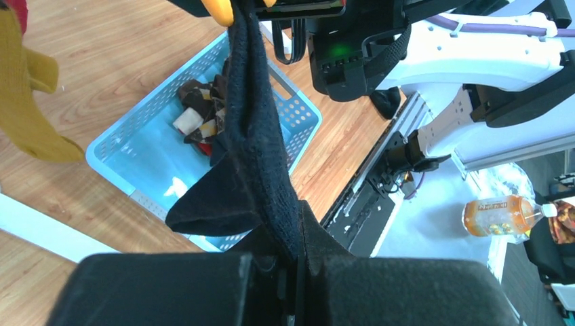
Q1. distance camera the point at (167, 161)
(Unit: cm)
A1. 42.3 cm.

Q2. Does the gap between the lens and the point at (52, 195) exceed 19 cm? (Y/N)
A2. Y.

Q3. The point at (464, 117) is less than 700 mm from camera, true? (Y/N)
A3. Y.

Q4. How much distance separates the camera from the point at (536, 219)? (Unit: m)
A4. 0.735 m.

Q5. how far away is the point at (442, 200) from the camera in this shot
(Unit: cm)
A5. 81.6 cm.

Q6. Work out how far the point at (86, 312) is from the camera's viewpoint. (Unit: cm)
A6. 3.0 cm.

